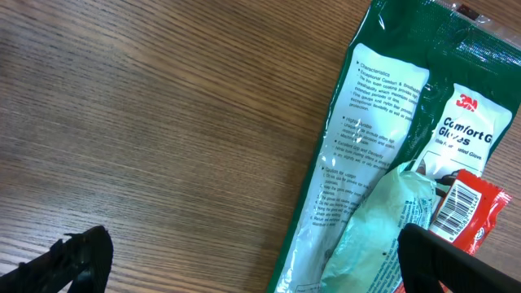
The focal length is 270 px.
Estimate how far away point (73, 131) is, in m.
0.149
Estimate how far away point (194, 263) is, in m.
0.178
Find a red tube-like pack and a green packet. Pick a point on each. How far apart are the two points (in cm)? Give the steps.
Red tube-like pack: pixel (473, 203), depth: about 14.4 cm
Green packet: pixel (424, 106), depth: about 16.7 cm
Difference in the image plane: about 5.9 cm
Depth difference = 16.7 - 14.4 = 2.3 cm
Total distance = sqrt(difference in the image plane^2 + depth difference^2) = sqrt(5.9^2 + 2.3^2) = 6.3 cm
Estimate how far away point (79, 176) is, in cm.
15.5
